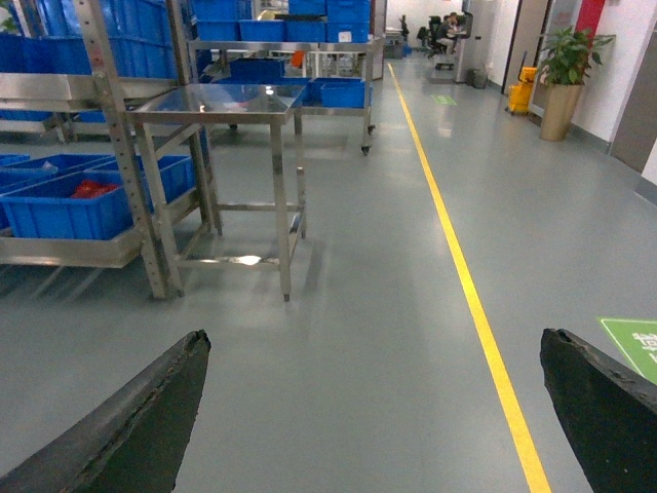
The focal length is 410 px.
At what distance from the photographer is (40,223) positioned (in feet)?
4.83

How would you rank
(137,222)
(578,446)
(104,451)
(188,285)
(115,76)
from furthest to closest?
1. (188,285)
2. (137,222)
3. (115,76)
4. (578,446)
5. (104,451)

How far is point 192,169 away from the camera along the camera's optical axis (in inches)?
89.25

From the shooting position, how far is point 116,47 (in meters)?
1.59

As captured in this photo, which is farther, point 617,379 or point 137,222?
point 137,222

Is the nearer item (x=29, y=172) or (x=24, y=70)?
(x=24, y=70)

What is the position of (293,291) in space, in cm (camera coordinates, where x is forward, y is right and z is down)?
(184.3, -18.8, 16.3)

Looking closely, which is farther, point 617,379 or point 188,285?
point 188,285

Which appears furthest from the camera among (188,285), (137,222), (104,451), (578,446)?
(188,285)

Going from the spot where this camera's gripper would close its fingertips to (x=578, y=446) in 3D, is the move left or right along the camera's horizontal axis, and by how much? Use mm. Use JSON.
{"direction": "right", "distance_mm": 43}

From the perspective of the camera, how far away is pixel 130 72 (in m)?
1.63

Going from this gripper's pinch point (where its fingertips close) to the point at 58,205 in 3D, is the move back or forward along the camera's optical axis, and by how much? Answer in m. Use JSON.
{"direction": "forward", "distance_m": 1.332}

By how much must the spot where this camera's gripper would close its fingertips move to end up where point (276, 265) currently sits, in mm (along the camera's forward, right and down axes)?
(1585, -248, 22)

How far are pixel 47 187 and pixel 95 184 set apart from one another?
0.20m

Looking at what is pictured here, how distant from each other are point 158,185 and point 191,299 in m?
0.52

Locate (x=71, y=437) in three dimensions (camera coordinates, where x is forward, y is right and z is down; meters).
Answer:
(0.066, -0.042, 0.029)

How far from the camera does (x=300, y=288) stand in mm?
1868

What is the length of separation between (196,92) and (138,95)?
275mm

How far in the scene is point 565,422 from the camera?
0.09 meters

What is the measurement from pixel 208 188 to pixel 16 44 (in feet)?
3.03

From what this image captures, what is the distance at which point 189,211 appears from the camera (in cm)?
213.1

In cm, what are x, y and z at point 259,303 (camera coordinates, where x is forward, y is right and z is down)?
(176.3, -32.5, 20.9)

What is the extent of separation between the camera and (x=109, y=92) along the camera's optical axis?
1319 mm

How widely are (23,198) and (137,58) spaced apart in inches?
27.48

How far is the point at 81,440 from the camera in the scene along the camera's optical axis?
65mm

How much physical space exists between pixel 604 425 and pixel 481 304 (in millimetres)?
1796

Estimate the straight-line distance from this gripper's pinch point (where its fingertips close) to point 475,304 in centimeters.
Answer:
178.2
